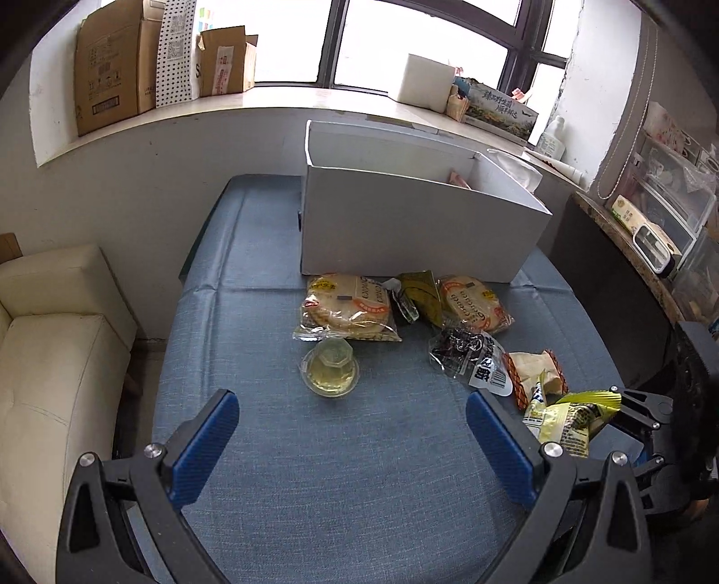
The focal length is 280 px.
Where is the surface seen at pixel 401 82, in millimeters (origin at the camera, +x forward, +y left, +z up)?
(613, -140, 692)

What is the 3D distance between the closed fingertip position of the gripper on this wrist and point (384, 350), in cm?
11.6

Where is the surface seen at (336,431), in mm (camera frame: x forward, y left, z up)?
(189, 14, -89)

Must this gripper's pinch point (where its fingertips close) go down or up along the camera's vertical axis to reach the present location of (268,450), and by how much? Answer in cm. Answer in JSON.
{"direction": "down", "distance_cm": 6.3}

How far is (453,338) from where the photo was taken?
0.811ft

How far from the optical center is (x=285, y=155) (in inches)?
16.85

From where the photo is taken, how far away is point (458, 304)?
27.2 centimetres

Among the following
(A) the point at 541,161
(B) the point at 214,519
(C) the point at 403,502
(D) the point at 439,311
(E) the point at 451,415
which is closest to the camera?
(B) the point at 214,519

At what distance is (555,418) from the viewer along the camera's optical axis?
6.05 inches

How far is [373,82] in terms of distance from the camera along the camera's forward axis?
29.67 inches

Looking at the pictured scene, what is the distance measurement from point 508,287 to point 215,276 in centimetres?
36.9

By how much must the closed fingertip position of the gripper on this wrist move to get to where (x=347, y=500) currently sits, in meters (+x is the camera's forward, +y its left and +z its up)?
(0.026, 0.005, -0.095)

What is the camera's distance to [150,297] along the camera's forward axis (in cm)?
60.7

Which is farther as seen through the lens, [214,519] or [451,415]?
[451,415]

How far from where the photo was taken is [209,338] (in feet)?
0.72

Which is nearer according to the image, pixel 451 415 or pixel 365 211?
pixel 451 415

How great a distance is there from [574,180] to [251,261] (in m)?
0.88

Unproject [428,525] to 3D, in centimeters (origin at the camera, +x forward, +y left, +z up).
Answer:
(14.9, -5.3, -15.4)

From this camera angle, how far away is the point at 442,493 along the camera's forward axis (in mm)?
166

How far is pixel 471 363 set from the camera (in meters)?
0.23

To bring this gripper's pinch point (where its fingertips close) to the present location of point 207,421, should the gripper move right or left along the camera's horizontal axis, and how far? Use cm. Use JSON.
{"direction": "left", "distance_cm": 5.2}

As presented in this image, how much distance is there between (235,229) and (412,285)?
234 mm

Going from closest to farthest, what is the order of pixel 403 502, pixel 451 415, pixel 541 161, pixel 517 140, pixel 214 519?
pixel 214 519 → pixel 403 502 → pixel 451 415 → pixel 541 161 → pixel 517 140

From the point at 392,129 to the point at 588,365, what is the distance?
0.50 m

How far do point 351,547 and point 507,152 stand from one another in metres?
0.70

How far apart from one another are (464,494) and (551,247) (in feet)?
2.75

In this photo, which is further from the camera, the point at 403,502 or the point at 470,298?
the point at 470,298
